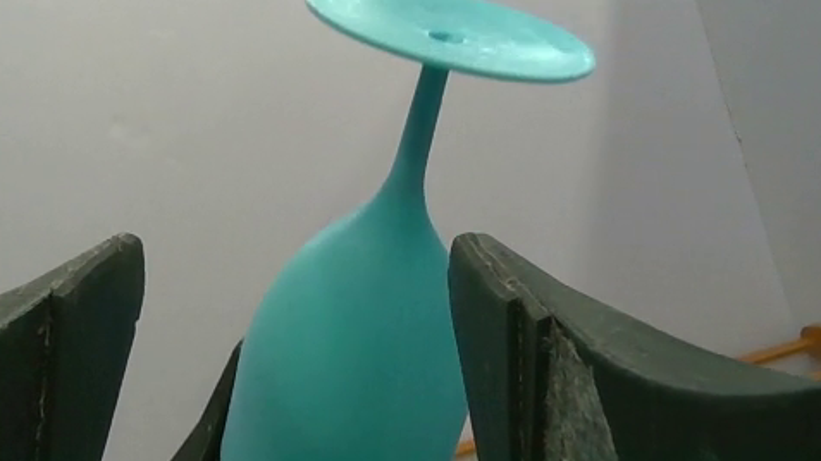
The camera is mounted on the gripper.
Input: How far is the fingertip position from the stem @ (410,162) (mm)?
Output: 53 mm
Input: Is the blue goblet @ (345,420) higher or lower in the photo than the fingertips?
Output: lower
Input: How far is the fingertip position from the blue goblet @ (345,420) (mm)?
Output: 70 mm
